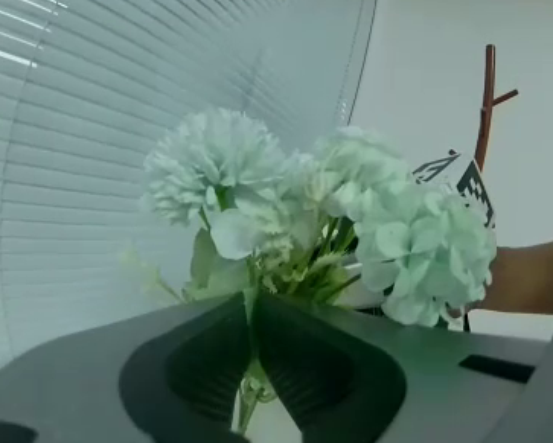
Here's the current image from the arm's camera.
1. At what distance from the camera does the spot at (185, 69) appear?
Approx. 28.2 centimetres
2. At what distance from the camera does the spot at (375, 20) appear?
Approx. 76.5 centimetres
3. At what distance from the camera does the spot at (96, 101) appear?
Approx. 20.6 centimetres
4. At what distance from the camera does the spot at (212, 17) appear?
Approx. 27.2 centimetres
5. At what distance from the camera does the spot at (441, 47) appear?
Approx. 69.2 centimetres
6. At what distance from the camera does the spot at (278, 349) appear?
Approx. 9.6 centimetres
